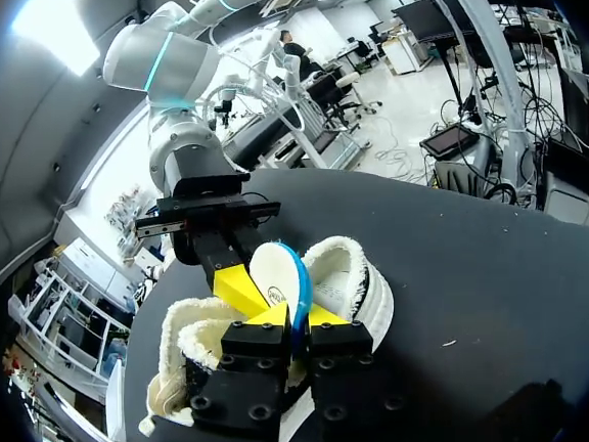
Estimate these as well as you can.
At what distance from the camera does the spot at (357, 108) appear (cm)? Digits only.
264.9

How far is the spot at (190, 174) from me, looking through this camera (cm)? Digits only.
16.8

Report the point-to-point distance between the insole at (279, 275) and the spot at (435, 148). In cm, please. Digits only.
95.6

For my depth test, please say which of the insole at (279, 275) and the spot at (226, 362) is the farther object.
insole at (279, 275)

